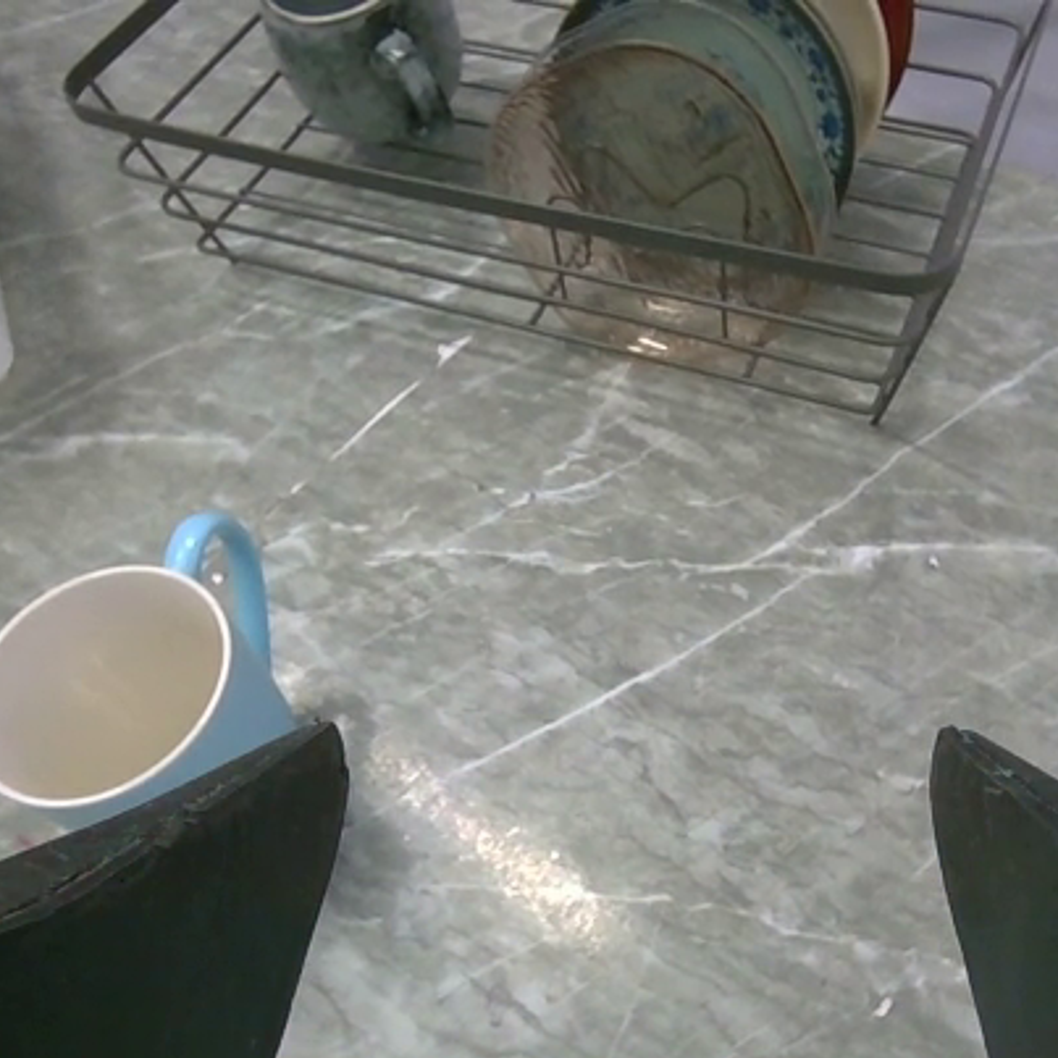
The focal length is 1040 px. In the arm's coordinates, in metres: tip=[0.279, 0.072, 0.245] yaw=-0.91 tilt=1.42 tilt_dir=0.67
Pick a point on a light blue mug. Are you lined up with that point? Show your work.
Light blue mug: pixel (119, 689)
Where the gripper would land if lowered vertically: (688, 1041)
Error right in the picture ≈ -0.194 m
Error up in the picture ≈ 0.104 m
Picture right, in the arm's axes = (cos(yaw), sin(yaw)) = (cos(-0.91), sin(-0.91)) = (0.614, -0.790)
Picture up, in the arm's axes = (-sin(yaw), cos(yaw)) = (0.790, 0.614)
Move = error right × picture right + error up × picture up = -0.194 × (0.614, -0.790) + 0.104 × (0.790, 0.614) = (-0.037, 0.217) m
Target = tip + move = (0.279, 0.072) + (-0.037, 0.217) = (0.242, 0.289) m
Length of the move = √((-0.037)² + 0.217²) = 0.220 m
Lined up (within 0.02 m)? 0.220 ≥ 0.02, so no
